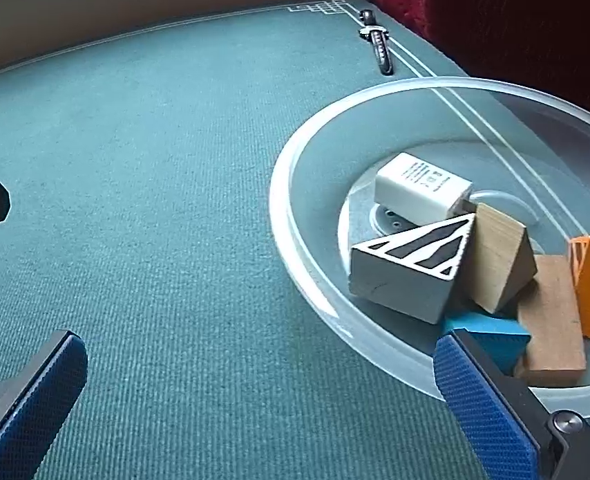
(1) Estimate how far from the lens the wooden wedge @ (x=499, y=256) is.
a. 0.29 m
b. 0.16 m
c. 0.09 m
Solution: b
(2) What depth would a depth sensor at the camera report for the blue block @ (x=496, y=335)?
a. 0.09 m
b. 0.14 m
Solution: b
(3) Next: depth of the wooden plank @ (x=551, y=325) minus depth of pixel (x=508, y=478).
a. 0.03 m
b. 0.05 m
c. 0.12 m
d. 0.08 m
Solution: d
